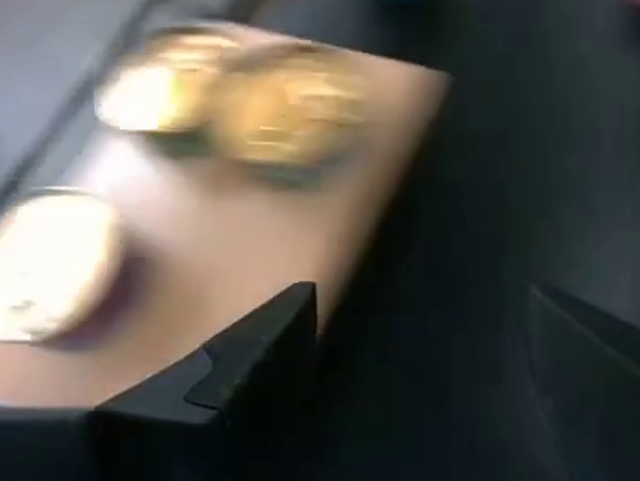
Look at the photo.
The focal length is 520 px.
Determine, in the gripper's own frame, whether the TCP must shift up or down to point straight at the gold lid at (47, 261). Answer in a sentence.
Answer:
The gripper should go down.
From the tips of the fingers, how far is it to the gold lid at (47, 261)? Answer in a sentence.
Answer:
I estimate 24.5cm.
